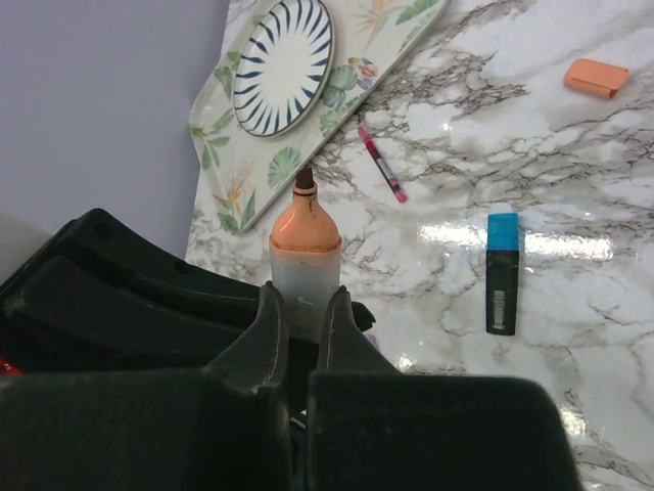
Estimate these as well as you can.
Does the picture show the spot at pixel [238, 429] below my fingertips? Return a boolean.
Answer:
true
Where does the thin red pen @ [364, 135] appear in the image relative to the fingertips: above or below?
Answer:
above
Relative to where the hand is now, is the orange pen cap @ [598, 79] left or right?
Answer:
right
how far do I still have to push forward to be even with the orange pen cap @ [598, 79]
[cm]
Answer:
21.7 cm
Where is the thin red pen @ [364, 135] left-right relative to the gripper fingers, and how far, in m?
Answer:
right 0.049 m
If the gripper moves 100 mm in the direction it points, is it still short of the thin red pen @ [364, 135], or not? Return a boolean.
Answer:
true
